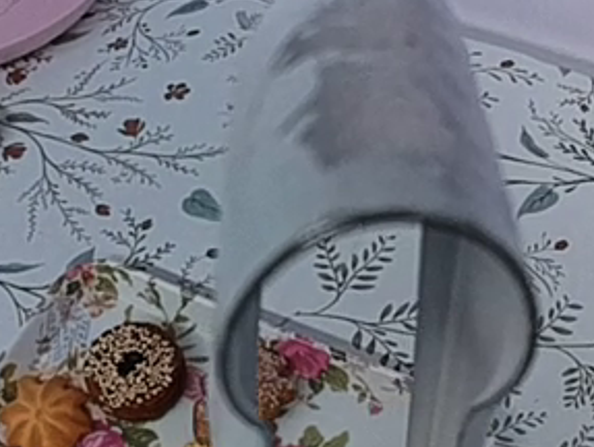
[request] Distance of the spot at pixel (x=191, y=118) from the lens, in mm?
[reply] 416 mm
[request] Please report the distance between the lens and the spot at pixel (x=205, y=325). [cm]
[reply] 32 cm
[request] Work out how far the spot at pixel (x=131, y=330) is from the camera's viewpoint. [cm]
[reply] 30 cm
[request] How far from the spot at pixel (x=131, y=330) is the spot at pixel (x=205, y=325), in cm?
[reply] 4 cm
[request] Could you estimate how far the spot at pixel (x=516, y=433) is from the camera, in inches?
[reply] 11 in
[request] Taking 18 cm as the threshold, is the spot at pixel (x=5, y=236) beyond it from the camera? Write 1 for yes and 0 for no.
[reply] 1
